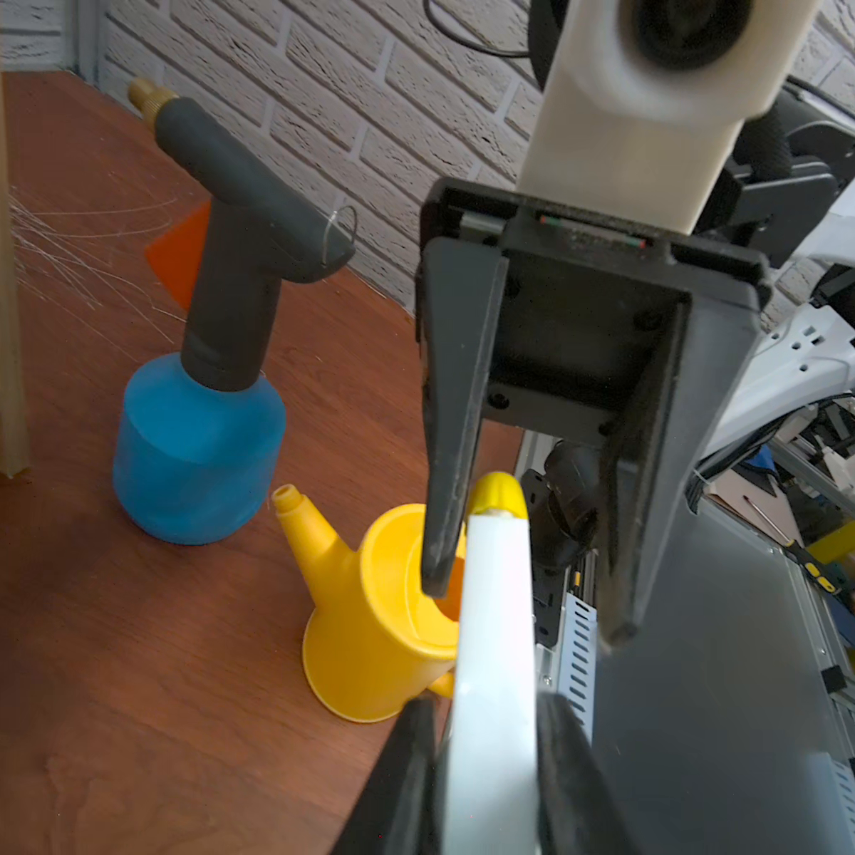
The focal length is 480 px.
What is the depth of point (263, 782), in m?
0.284
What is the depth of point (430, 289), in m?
0.125
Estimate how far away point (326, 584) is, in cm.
29.6
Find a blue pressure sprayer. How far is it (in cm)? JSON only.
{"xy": [201, 432], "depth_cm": 27.9}
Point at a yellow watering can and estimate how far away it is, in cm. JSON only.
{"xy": [377, 633], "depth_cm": 25.8}
